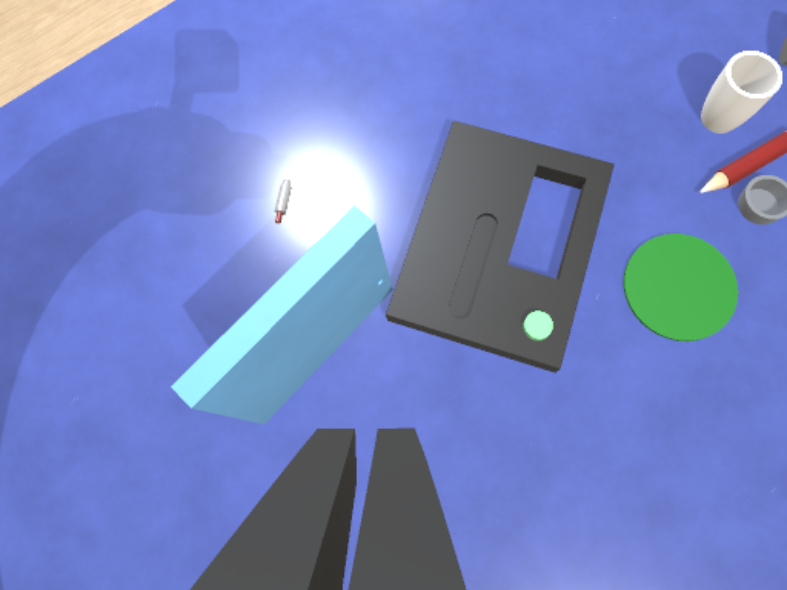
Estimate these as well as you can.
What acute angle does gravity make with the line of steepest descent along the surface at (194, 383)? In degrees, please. 90°
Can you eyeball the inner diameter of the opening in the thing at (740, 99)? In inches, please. 1.6 inches
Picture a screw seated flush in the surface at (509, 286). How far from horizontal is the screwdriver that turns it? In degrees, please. 90°
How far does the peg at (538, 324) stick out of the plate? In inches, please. 0.3 inches
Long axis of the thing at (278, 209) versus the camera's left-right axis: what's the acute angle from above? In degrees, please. 81°
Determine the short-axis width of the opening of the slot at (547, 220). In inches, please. 1.9 inches
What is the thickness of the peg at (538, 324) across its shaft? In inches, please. 0.9 inches
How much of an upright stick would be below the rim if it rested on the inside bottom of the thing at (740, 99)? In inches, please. 2.5 inches
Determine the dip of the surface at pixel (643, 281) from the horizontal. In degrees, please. 0°
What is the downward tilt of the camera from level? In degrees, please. 74°
